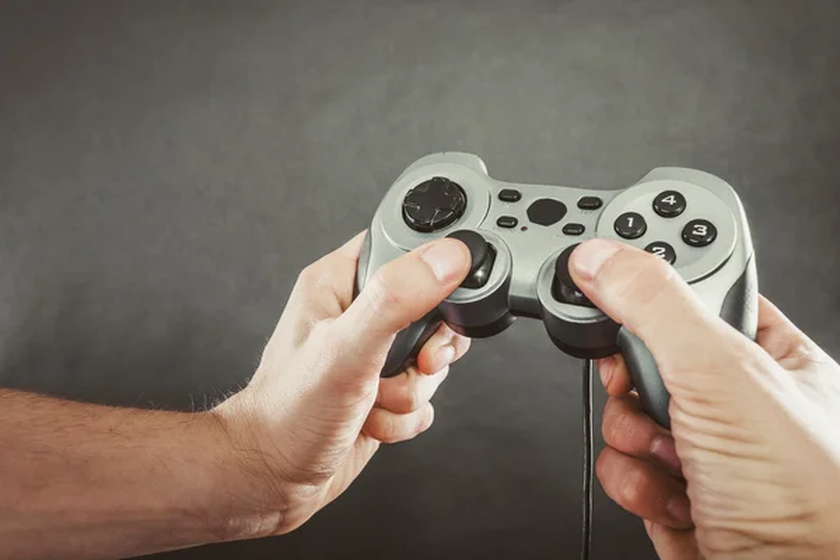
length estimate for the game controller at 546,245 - 15.3 cm
